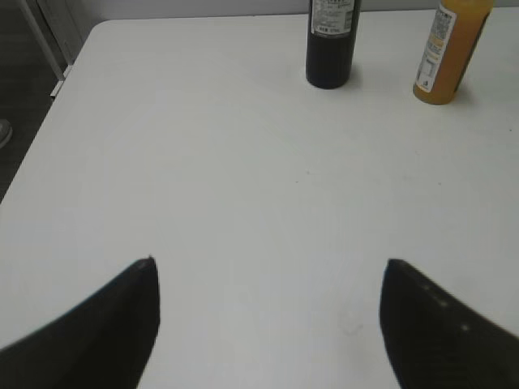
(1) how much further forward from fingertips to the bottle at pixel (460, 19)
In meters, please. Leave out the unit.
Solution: 0.315
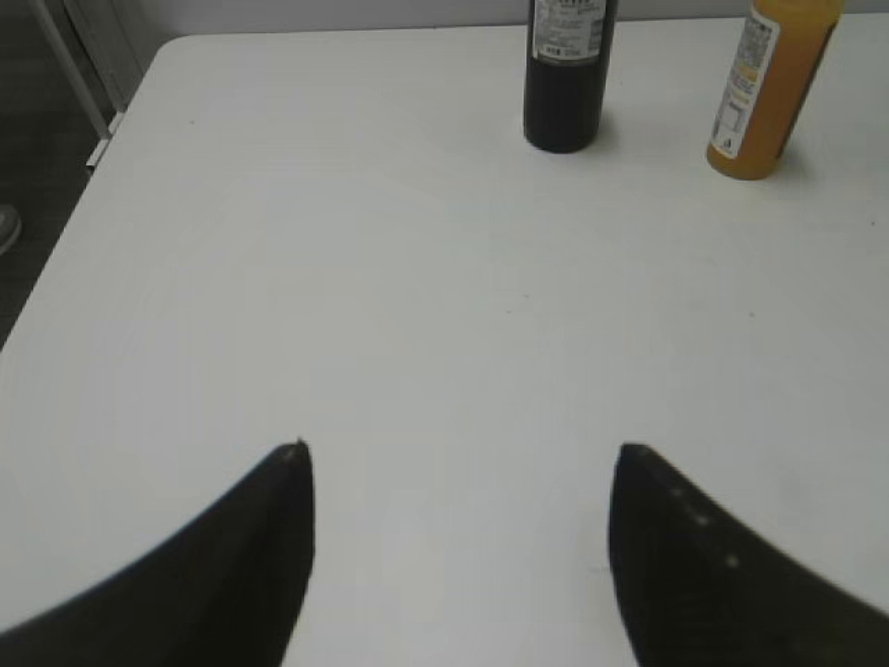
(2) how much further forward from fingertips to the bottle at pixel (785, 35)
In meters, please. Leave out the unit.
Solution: 0.316
